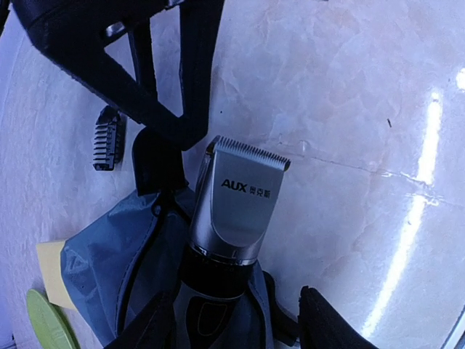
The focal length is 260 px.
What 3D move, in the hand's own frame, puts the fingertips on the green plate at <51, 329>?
27.7 cm to the left / 24.2 cm down / 8.0 cm forward
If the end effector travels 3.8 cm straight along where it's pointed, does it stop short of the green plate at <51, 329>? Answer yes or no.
yes
